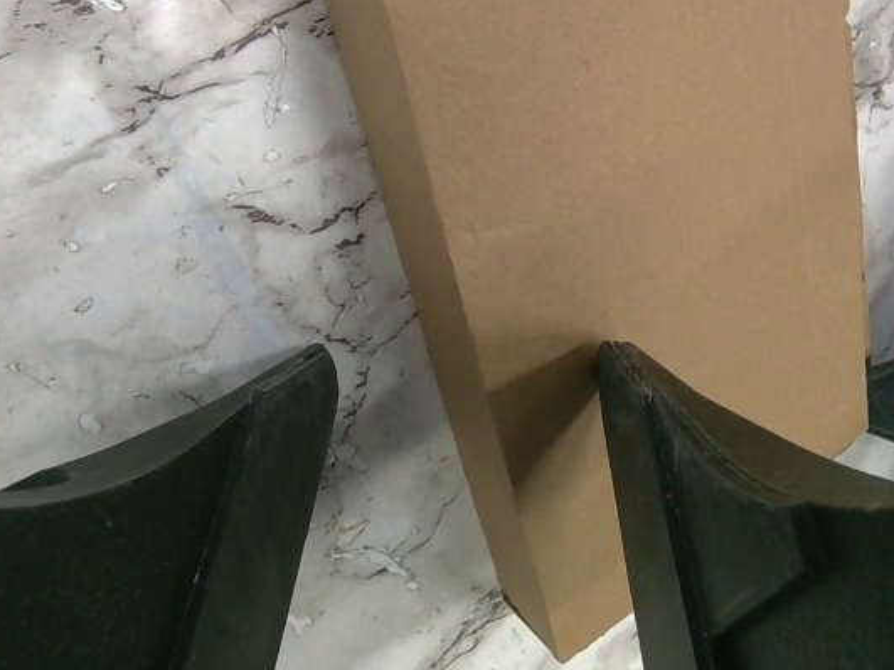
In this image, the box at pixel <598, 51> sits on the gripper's right.
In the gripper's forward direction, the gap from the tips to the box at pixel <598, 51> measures 4 centimetres.
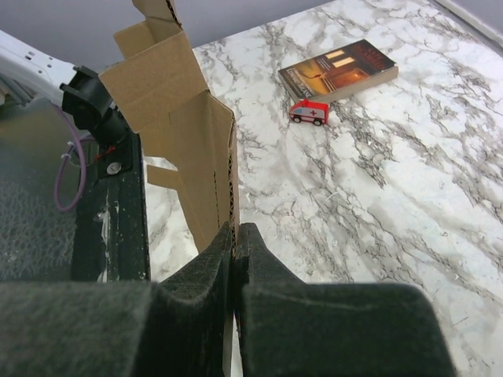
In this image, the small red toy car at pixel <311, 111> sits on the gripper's right.
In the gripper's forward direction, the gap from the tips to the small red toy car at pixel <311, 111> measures 37 centimetres.
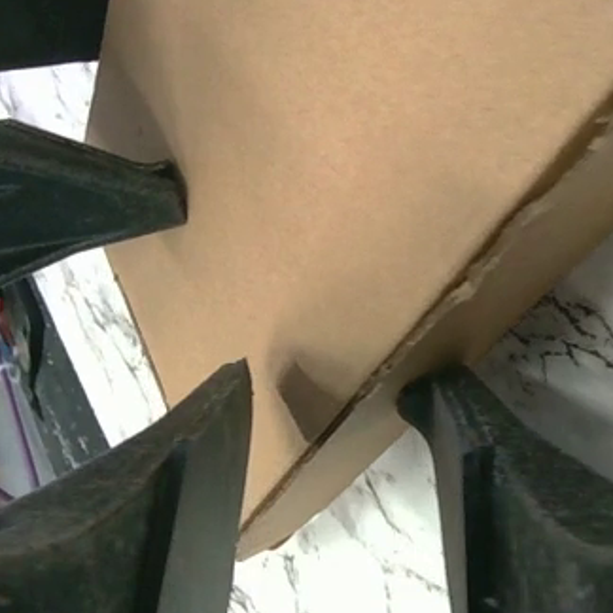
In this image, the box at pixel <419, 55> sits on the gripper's right.
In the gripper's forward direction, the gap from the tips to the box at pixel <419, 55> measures 1 centimetre.
